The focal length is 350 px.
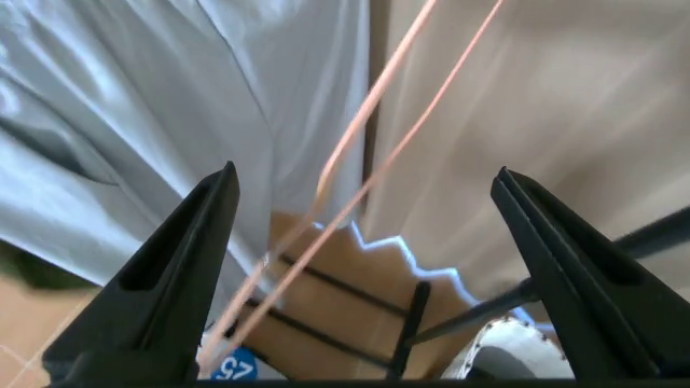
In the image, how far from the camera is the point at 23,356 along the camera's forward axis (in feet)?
3.25

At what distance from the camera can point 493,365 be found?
79.1 cm

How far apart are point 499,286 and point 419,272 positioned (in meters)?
0.23

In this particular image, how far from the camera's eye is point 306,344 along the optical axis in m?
1.00

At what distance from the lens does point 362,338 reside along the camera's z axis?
1.01 meters

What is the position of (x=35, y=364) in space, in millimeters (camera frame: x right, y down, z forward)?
(-874, 484, 985)

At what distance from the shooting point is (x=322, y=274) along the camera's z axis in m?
1.06

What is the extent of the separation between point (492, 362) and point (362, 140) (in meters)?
0.59

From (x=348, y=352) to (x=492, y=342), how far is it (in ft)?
1.40

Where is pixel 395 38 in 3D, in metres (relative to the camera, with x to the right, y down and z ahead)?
(0.064, -0.189, 0.419)

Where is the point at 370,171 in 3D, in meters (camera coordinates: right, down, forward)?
(0.059, -0.048, 0.722)

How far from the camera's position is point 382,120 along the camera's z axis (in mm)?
569

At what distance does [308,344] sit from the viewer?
100.1 cm

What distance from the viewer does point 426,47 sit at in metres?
0.41

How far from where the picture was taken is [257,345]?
989mm
